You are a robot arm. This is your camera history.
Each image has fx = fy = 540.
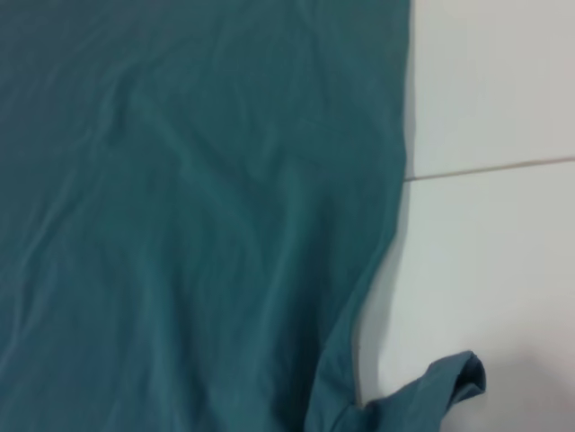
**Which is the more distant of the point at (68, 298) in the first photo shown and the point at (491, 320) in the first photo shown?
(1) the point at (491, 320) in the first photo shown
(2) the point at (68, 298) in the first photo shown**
(2) the point at (68, 298) in the first photo shown

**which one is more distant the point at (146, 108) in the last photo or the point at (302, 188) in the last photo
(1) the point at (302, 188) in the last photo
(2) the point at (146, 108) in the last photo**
(2) the point at (146, 108) in the last photo

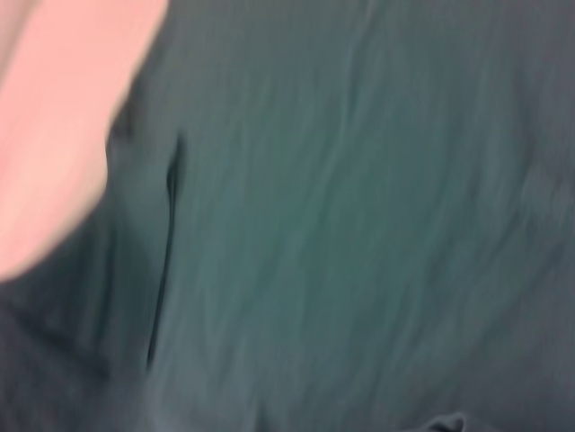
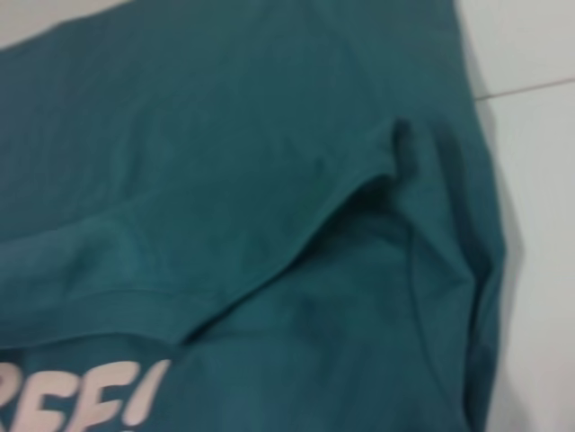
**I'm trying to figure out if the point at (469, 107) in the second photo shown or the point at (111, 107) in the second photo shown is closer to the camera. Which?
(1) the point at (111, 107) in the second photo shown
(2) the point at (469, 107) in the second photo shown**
(2) the point at (469, 107) in the second photo shown

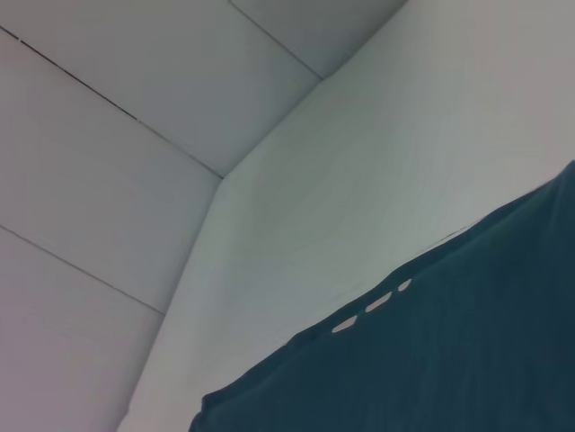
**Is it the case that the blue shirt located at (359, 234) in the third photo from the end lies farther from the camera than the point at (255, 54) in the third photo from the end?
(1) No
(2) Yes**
(1) No

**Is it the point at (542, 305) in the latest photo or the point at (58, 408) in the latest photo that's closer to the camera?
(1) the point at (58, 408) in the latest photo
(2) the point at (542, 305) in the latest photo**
(2) the point at (542, 305) in the latest photo

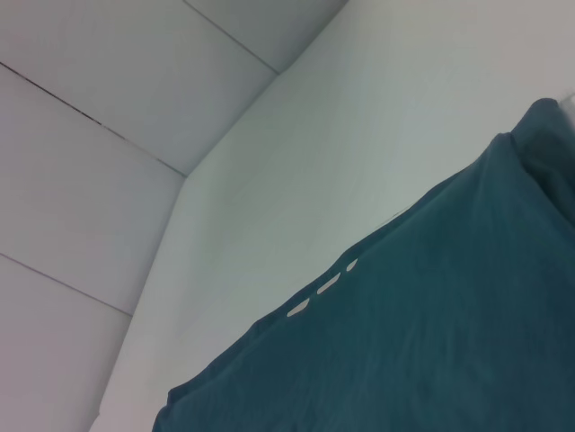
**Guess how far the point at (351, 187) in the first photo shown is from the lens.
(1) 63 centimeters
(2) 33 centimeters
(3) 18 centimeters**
(2) 33 centimeters

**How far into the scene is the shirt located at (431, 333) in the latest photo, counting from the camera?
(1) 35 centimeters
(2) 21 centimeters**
(1) 35 centimeters

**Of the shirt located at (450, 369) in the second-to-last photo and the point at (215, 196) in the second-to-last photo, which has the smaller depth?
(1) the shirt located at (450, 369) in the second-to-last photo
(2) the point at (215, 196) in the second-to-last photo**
(1) the shirt located at (450, 369) in the second-to-last photo

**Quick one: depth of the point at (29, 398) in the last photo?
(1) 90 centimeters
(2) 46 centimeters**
(1) 90 centimeters

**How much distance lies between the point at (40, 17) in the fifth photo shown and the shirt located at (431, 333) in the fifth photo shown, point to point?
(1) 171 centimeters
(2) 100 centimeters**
(2) 100 centimeters

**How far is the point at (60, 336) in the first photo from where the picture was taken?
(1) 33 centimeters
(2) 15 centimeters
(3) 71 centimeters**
(1) 33 centimeters

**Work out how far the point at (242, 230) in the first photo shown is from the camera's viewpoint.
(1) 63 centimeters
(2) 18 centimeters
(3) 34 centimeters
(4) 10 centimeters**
(3) 34 centimeters

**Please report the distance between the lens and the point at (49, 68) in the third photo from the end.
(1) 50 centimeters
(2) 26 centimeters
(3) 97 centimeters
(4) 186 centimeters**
(1) 50 centimeters

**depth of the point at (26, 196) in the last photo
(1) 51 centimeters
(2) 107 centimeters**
(2) 107 centimeters

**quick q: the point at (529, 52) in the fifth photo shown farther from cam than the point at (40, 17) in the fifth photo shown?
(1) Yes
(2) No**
(2) No

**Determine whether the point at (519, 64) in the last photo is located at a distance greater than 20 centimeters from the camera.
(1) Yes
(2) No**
(1) Yes

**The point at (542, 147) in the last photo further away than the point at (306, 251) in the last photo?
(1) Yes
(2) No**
(2) No

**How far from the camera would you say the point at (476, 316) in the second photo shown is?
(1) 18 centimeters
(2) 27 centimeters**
(2) 27 centimeters

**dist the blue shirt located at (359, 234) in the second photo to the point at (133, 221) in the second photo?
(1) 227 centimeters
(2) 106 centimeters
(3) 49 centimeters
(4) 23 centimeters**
(4) 23 centimeters

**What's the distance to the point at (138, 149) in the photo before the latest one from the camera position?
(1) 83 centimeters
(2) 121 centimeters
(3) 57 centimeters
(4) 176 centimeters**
(2) 121 centimeters

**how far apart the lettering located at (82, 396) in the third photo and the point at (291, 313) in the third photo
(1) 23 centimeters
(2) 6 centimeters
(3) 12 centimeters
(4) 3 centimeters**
(3) 12 centimeters

